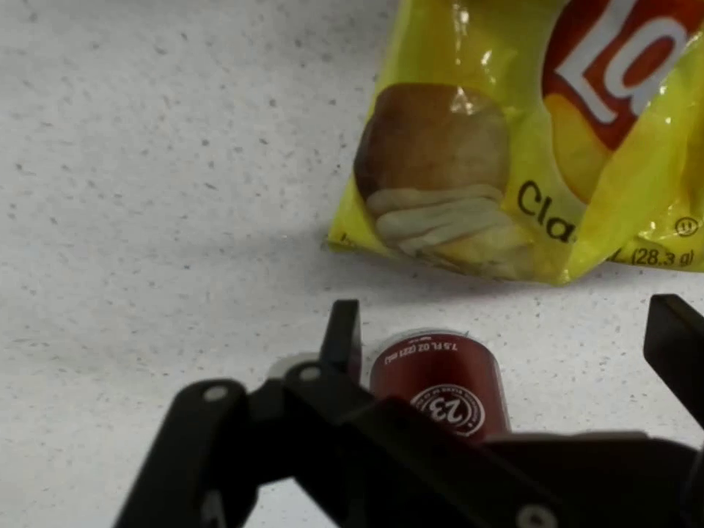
I need the actual distance from the upright dark red can at pixel column 435, row 385 to the yellow bag at pixel column 538, row 154, not the on-screen one. Reply in plain English.

Close to 4.1 inches.

What's the depth to the yellow bag at pixel column 538, row 154? Reply in plain English.

Looks like 4.7 inches.

Please determine how far apart the point at column 608, row 397 and the point at column 408, row 37 are. Reply in plain English.

Roughly 8.1 inches.

The point at column 408, row 37 vs the upright dark red can at pixel column 435, row 385: is the first one nearer the camera? Answer yes or no.

Yes

Is it more than 20 inches from the camera to the point at column 608, row 397? Answer yes or no.

No

How far away from the viewer does the point at column 21, row 301 sit? Reply in plain English.

Around 8.8 inches.

Estimate the distance between the camera and the point at column 394, row 328. Reply in plain English.

The camera is 8.8 inches from the point at column 394, row 328.

Compute the depth of the point at column 552, row 328 in camera coordinates. Reply in plain English.

Estimated at 8.6 inches.

